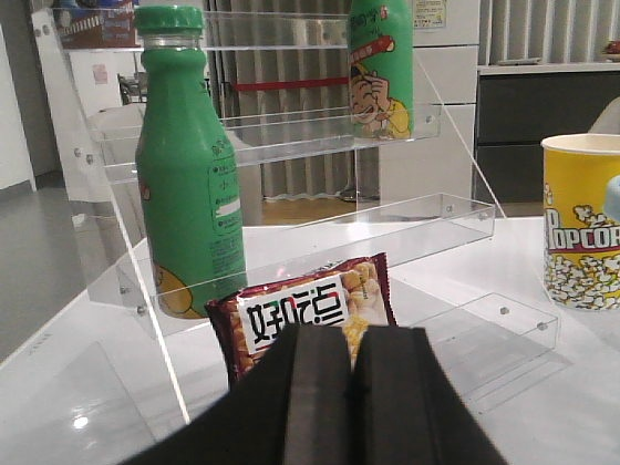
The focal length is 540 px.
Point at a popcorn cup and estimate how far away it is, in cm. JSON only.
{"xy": [589, 246], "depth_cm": 56.8}
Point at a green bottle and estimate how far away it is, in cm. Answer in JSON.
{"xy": [185, 159], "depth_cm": 35.0}
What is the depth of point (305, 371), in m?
0.095
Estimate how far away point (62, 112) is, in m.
0.453
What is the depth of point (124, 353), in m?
0.544
